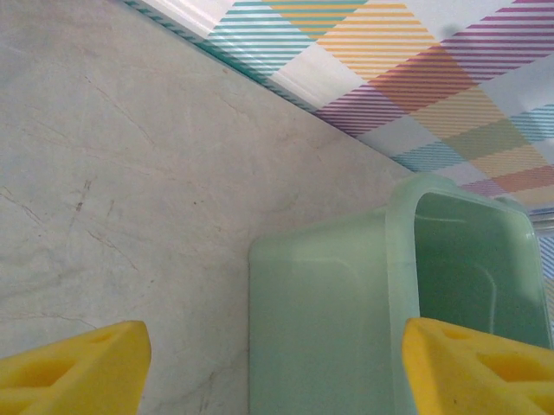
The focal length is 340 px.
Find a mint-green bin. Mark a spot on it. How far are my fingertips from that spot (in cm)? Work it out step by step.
Where the fingertips would meet: at (274, 337), depth ≈ 9.3 cm
Mint-green bin: at (448, 254), depth ≈ 39.2 cm
Ahead = object depth - fingertip depth = 39.2 - 9.3 = 29.9 cm
Right of the fingertips ≈ 20.5 cm
Down from the fingertips ≈ 1.8 cm
Distance = √(ahead² + right² + down²) = √(29.9² + 20.5² + 1.8²) = 36.3 cm
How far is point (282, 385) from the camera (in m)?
0.284
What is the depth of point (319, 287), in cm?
26.0
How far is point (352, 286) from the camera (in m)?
0.231
